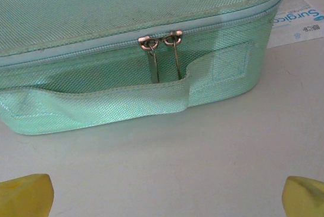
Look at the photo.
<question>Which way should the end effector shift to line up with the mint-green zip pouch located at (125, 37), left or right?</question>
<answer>Confirmed: left.</answer>
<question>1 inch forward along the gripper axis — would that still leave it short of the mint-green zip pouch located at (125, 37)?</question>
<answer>Yes</answer>
